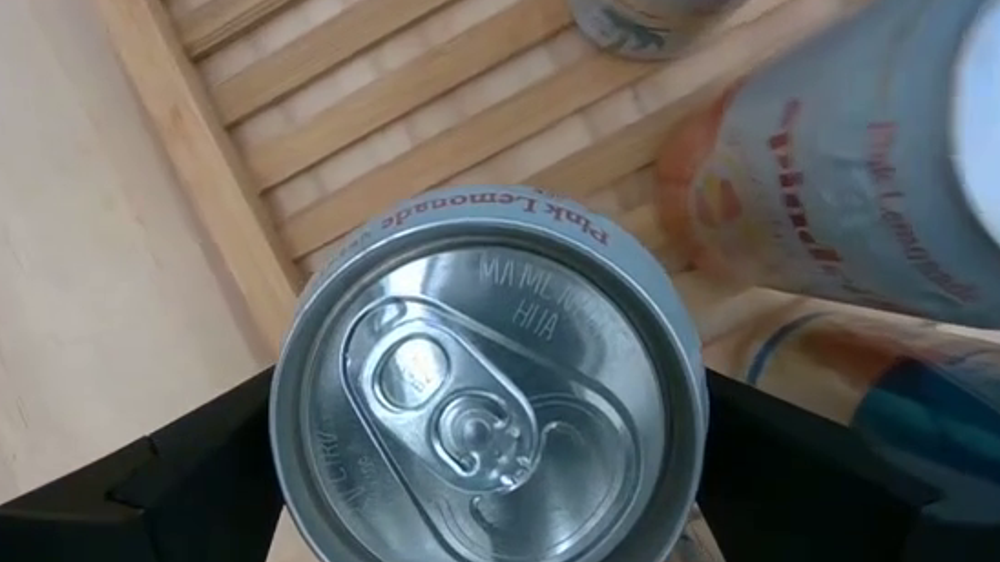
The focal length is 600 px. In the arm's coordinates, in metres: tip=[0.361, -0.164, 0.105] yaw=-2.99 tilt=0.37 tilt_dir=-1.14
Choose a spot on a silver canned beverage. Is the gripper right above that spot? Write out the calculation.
Silver canned beverage: pixel (489, 396)
Spot straight below the gripper: (491, 384)
Gap right in the image ≈ -0.001 m
Gap up in the image ≈ 0.003 m
Image right, in the arm's axes = (cos(yaw), sin(yaw)) = (cos(-2.99), sin(-2.99)) = (-0.989, -0.151)
Image up, in the arm's axes = (-sin(yaw), cos(yaw)) = (0.151, -0.989)
Move = gap right × image right + gap up × image up = -0.001 × (-0.989, -0.151) + 0.003 × (0.151, -0.989) = (0.001, -0.003) m
Target = tip + move = (0.361, -0.164) + (0.001, -0.003) = (0.362, -0.167) m
Length of the move = √(0.001² + (-0.003)²) = 0.003 m
Lined up (within 0.02 m)? 0.003 < 0.02, so yes
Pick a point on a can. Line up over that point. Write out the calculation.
Can: pixel (838, 185)
Spot straight below the gripper: (491, 384)
Gap right in the image ≈ 0.059 m
Gap up in the image ≈ 0.035 m
Image right, in the arm's axes = (cos(yaw), sin(yaw)) = (cos(-2.99), sin(-2.99)) = (-0.989, -0.151)
Image up, in the arm's axes = (-sin(yaw), cos(yaw)) = (0.151, -0.989)
Move = gap right × image right + gap up × image up = 0.059 × (-0.989, -0.151) + 0.035 × (0.151, -0.989) = (-0.053, -0.044) m
Target = tip + move = (0.361, -0.164) + (-0.053, -0.044) = (0.308, -0.208) m
Length of the move = √((-0.053)² + (-0.044)²) = 0.069 m
Lined up before moving (within 0.02 m)? 0.069 ≥ 0.02, so no
